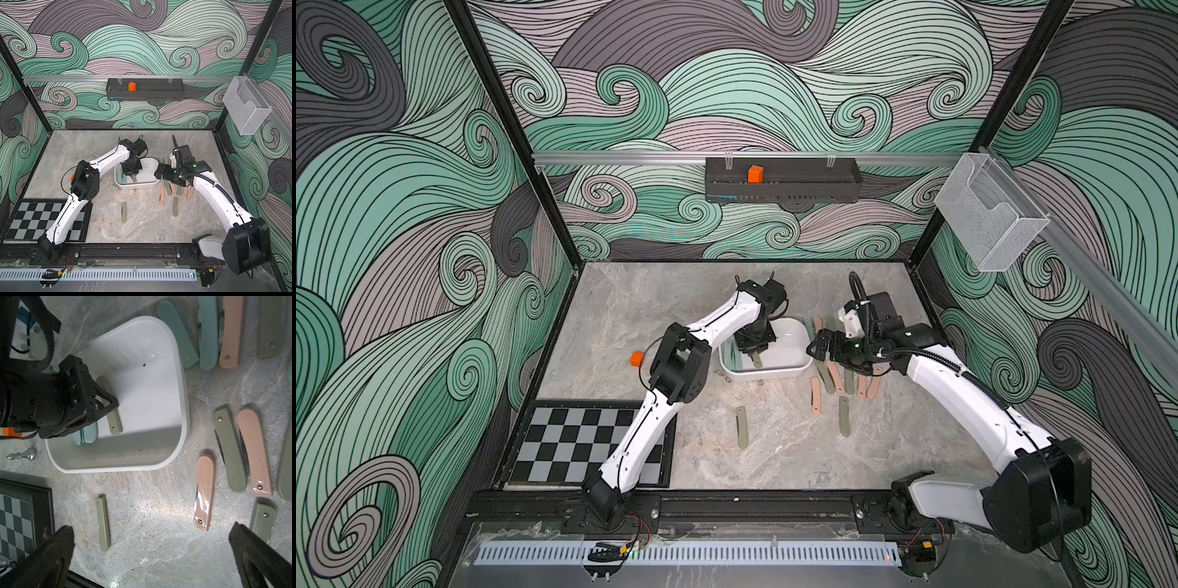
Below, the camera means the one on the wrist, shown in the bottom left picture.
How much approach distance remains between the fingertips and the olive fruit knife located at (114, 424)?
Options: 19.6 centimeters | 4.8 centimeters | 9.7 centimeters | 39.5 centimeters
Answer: 19.6 centimeters
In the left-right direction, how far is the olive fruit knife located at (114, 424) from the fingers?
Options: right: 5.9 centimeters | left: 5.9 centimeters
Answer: left: 5.9 centimeters
